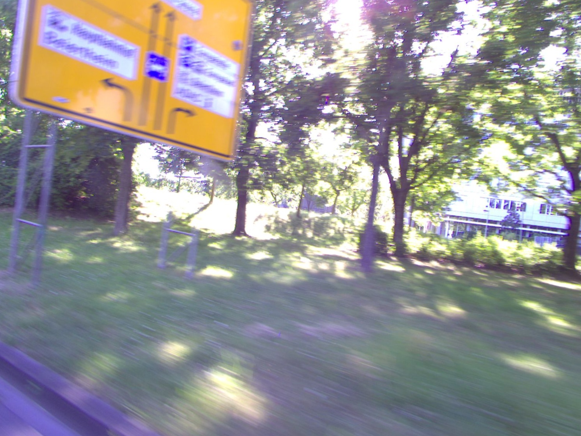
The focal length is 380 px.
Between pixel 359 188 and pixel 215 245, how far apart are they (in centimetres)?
2365

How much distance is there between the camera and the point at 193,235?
15326 millimetres

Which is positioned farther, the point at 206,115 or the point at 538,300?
the point at 538,300

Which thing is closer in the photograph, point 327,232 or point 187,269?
point 187,269

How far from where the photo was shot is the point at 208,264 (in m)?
8.60

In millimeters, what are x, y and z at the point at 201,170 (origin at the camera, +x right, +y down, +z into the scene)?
(-2879, -1487, 12593)

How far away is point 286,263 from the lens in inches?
368

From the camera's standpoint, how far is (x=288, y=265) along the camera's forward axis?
9304 mm

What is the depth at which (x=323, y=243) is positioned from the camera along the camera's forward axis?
19.9 meters

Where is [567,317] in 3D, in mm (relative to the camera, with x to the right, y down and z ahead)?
(5146, 1781, 6954)

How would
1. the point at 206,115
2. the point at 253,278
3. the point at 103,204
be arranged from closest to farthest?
the point at 206,115 → the point at 253,278 → the point at 103,204

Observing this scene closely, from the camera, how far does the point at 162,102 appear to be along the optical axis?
6.01 m

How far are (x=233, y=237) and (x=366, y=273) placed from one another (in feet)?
28.8

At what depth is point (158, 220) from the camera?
17.6 m

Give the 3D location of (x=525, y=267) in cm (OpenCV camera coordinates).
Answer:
(928, 188, 1485)

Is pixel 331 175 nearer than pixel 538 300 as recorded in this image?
No

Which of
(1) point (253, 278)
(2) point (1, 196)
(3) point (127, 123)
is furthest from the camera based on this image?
(2) point (1, 196)

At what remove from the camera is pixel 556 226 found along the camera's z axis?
64968 millimetres

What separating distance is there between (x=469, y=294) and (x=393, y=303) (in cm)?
243

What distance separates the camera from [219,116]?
22.7 feet

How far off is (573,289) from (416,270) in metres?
4.75

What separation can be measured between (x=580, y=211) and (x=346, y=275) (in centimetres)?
1048

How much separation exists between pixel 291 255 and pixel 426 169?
28.8 feet
